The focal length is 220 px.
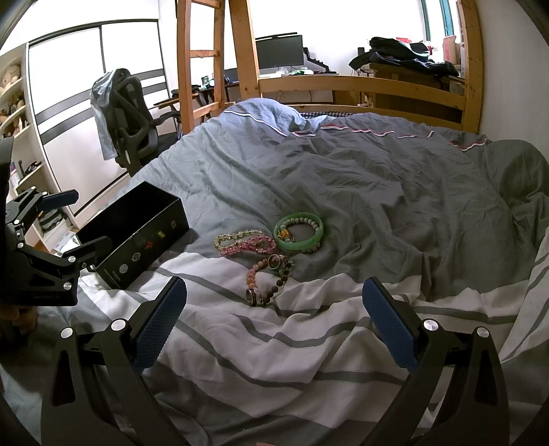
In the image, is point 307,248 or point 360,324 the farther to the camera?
point 307,248

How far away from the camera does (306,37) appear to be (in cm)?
149.2

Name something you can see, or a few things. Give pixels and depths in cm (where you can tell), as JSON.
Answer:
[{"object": "green bangle", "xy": [299, 232]}, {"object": "striped white-grey sheet", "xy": [275, 344], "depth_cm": 17.8}]

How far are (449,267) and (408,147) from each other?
1.240 ft

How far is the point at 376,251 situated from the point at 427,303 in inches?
3.72

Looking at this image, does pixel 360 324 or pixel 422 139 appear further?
pixel 422 139

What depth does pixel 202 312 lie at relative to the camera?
0.198 metres

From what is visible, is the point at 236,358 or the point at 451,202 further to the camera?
the point at 451,202

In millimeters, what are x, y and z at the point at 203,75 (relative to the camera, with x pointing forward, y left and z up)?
(1984, 815, 1692)

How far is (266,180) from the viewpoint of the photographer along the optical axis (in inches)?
15.52

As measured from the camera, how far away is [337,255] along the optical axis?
276 millimetres

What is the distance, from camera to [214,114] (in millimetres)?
948

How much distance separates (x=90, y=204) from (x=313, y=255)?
223.5 cm

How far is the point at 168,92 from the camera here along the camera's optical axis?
7.322 feet

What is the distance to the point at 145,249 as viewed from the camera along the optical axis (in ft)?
0.926

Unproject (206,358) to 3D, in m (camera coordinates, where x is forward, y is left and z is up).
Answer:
(0.168, 0.064, -0.127)

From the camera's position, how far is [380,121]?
0.590 m

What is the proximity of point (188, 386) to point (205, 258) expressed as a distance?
181mm
